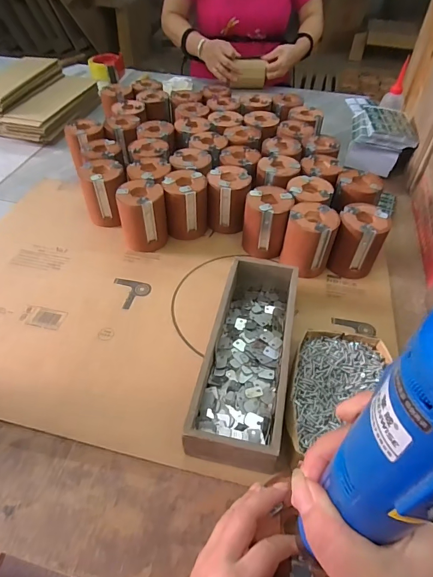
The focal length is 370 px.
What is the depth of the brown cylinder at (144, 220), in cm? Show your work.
Edges: (138, 180), (146, 252)
Real size: about 12.9 cm
Size in the image = sqrt((146 - 138)^2 + (252 - 180)^2) = 72 px
Distance from the camera = focal length * real size / size in the image = 370 * 12.9 / 72 = 66.3 cm
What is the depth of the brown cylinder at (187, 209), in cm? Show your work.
Edges: (184, 169), (184, 240)
Real size: about 12.9 cm
Size in the image = 240 - 169 = 71 px
Distance from the camera = focal length * real size / size in the image = 370 * 12.9 / 71 = 67.2 cm
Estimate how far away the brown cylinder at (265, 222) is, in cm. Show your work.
Edges: (274, 186), (254, 257)
Real size: about 12.9 cm
Size in the image = sqrt((274 - 254)^2 + (257 - 186)^2) = 74 px
Distance from the camera = focal length * real size / size in the image = 370 * 12.9 / 74 = 64.5 cm
